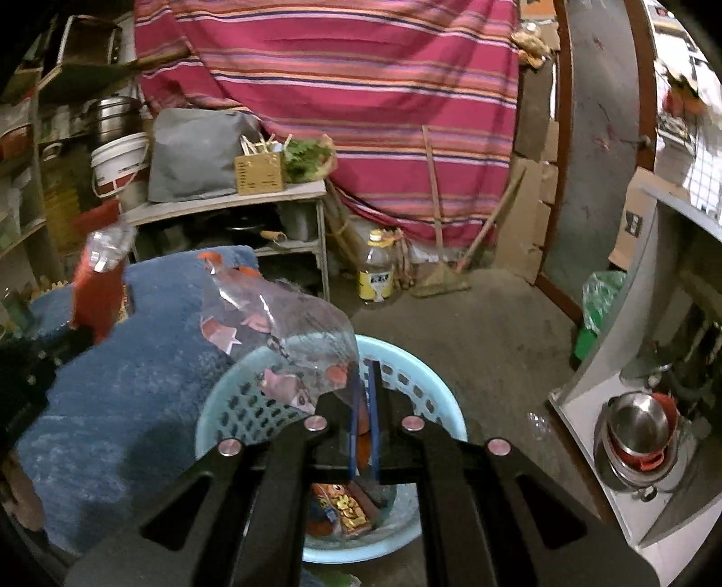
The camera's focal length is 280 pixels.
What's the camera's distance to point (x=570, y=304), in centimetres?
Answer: roughly 115 centimetres
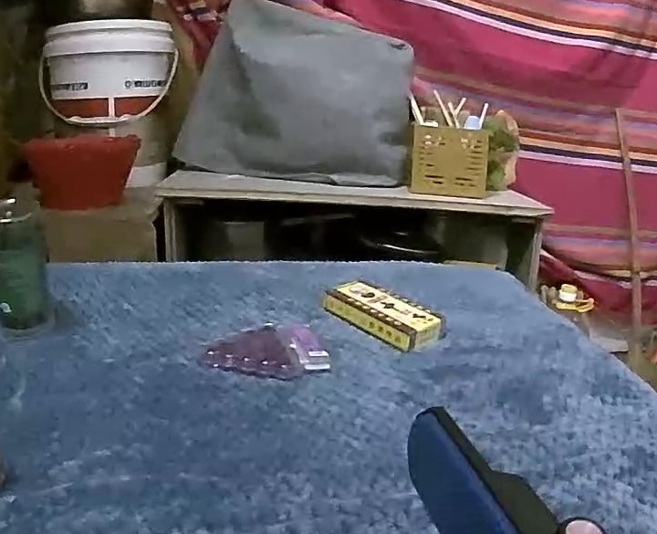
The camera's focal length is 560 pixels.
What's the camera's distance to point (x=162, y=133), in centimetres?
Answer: roughly 120 centimetres
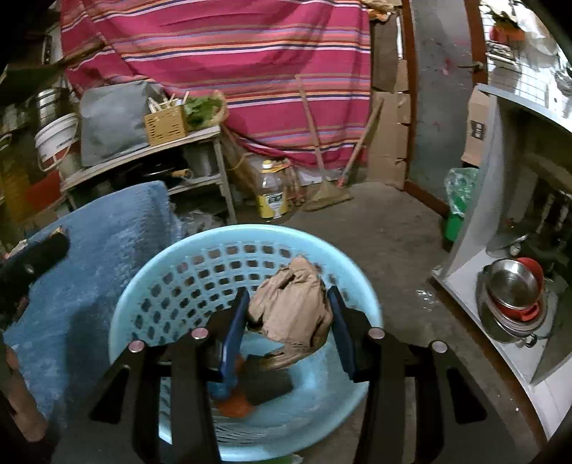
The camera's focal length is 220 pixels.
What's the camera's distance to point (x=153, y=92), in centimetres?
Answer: roughly 64 centimetres
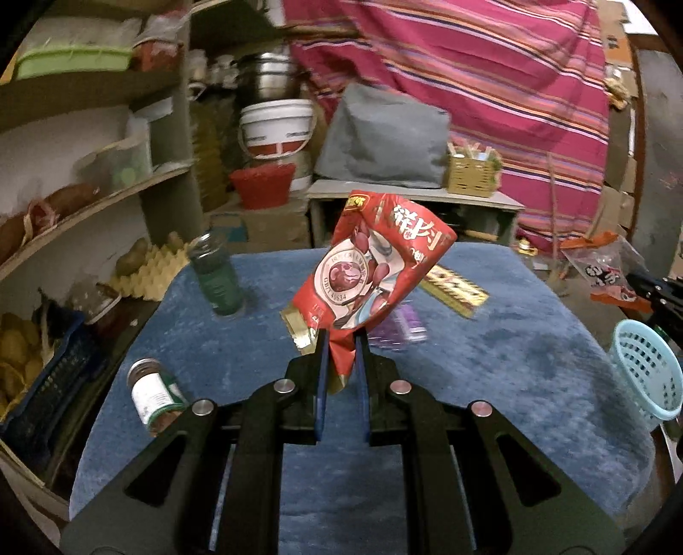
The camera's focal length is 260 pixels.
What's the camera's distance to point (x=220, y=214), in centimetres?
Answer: roughly 77 centimetres
